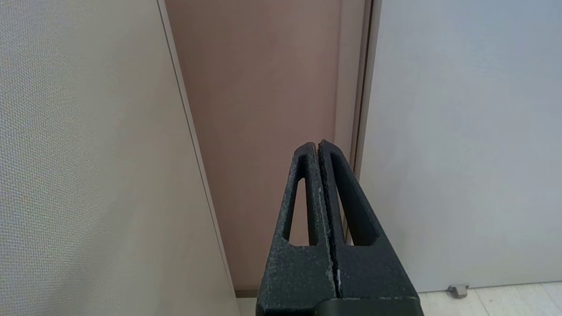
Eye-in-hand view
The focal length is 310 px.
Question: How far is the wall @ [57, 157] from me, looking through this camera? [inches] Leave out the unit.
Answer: 8.0

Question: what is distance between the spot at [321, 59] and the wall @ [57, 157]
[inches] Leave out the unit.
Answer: 16.3

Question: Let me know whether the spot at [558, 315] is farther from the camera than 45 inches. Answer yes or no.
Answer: No

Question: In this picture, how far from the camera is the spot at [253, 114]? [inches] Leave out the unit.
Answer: 22.7

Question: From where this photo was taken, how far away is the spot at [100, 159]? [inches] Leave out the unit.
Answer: 9.8

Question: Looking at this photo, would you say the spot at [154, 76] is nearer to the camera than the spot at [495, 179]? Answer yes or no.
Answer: Yes

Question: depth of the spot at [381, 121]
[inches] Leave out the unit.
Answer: 21.2

